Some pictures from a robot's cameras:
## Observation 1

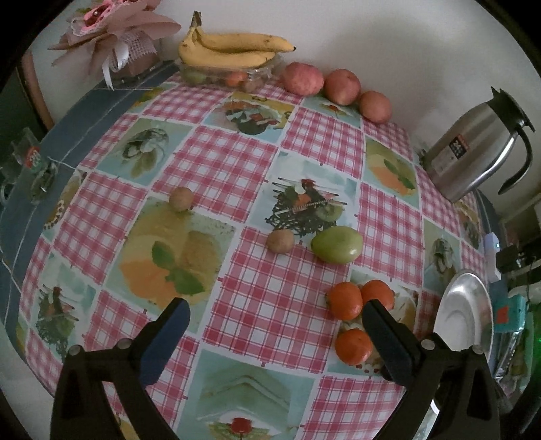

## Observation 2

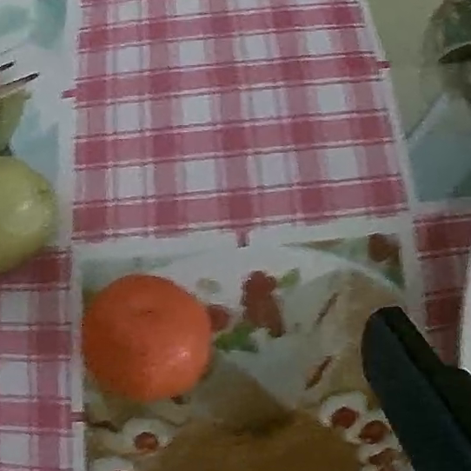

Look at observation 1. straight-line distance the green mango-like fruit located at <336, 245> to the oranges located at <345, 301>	52 mm.
